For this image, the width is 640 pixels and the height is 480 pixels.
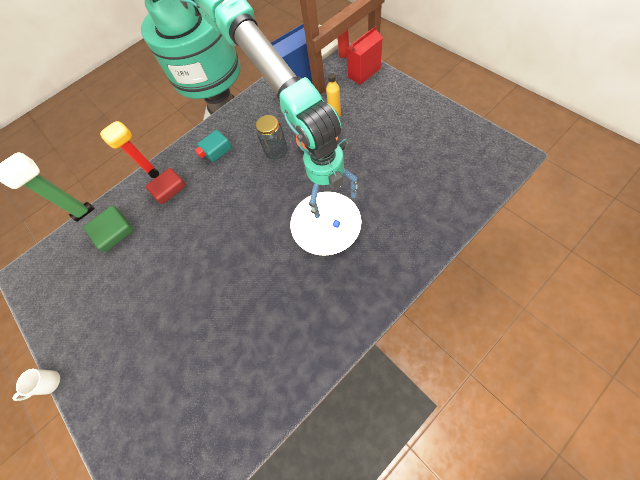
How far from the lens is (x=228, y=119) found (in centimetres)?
147.2

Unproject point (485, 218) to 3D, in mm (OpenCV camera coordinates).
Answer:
(583, -76, 1141)

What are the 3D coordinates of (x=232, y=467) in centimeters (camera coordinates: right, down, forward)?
(-24.7, 64.2, 91.5)

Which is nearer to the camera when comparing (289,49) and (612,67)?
(289,49)

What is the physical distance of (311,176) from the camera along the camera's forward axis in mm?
822

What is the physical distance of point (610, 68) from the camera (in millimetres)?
1846

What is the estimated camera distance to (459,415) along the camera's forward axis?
1519 mm

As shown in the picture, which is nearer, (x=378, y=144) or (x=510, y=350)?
(x=378, y=144)

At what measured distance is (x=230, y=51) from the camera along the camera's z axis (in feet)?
4.712

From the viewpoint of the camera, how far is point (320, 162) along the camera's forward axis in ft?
2.569

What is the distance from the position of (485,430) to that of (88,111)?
3.510 m

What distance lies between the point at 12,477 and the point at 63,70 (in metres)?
2.933

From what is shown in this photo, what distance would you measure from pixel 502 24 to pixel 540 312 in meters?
1.827

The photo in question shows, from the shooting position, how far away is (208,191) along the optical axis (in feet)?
4.326

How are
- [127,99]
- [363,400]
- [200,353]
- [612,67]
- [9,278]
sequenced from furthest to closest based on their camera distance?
1. [127,99]
2. [612,67]
3. [363,400]
4. [9,278]
5. [200,353]

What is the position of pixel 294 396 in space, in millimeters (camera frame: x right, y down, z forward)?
(-76, 469, 972)

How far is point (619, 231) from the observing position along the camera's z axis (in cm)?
179.1

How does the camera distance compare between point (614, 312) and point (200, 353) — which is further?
point (614, 312)

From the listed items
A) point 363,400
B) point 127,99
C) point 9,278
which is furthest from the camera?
point 127,99

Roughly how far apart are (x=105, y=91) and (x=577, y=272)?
11.998ft

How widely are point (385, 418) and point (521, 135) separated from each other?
1.921 meters

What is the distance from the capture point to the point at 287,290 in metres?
1.110

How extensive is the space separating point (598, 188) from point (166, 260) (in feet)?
7.714
